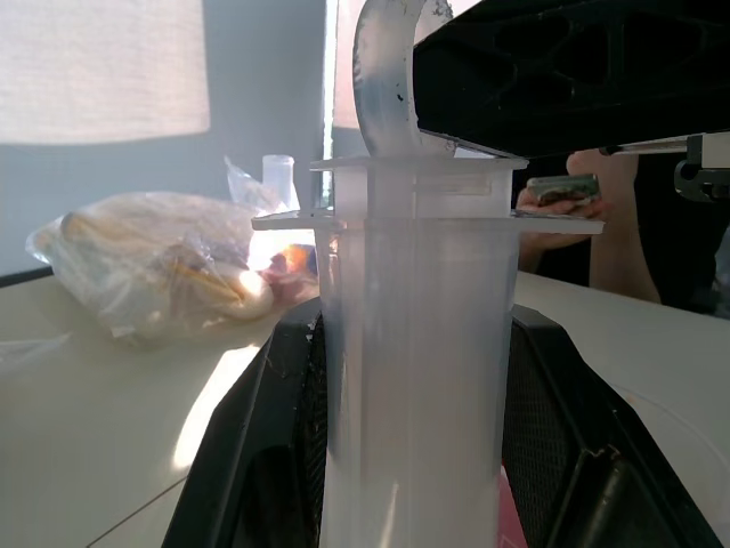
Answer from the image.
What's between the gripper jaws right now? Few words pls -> a translucent plastic syringe-like tube
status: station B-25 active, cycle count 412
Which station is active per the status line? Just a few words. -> station B-25
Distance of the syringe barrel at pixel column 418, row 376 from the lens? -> 0.081 m
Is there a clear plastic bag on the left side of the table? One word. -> Yes
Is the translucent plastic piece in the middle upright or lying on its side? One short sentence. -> It is upright.
